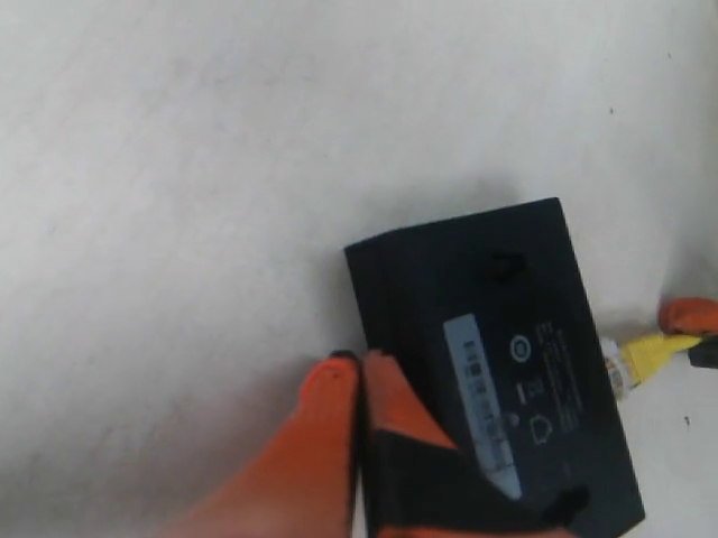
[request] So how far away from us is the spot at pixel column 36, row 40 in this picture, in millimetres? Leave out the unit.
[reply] 109
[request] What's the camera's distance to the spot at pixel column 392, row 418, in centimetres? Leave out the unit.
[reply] 8.8
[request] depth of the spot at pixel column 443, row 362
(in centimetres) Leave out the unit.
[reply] 11.2
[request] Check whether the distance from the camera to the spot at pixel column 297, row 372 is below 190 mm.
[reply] yes
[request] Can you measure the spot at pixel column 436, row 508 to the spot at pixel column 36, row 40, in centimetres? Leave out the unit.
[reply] 11.0
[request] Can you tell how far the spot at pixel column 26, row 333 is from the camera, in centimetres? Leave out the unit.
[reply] 10.0
